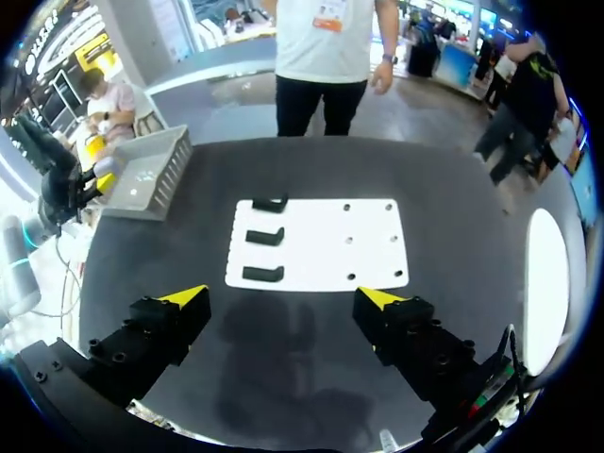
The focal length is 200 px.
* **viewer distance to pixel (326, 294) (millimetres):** 284
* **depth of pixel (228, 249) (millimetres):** 331
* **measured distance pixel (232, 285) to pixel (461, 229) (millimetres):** 451
